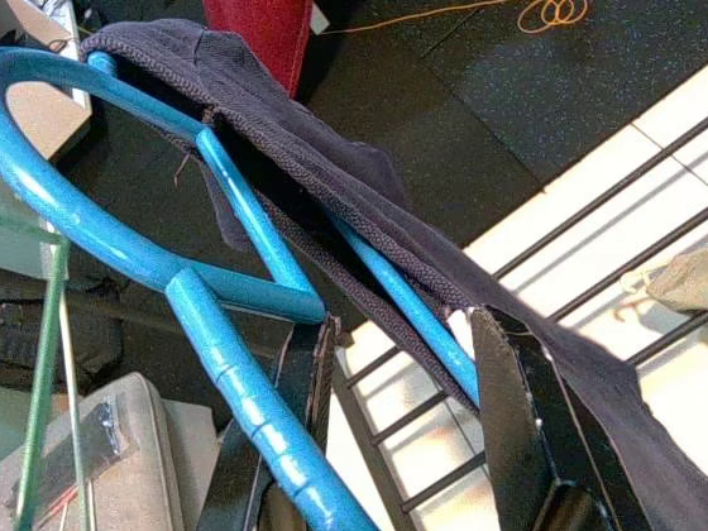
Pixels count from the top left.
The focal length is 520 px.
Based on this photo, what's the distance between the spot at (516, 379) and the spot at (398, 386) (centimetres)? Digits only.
86.7
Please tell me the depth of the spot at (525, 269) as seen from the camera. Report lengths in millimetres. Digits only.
868
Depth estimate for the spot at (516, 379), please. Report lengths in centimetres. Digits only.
8.0
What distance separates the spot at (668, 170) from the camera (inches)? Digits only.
31.9
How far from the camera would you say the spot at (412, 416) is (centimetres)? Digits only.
85.8
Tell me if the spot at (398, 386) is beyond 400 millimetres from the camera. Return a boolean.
True
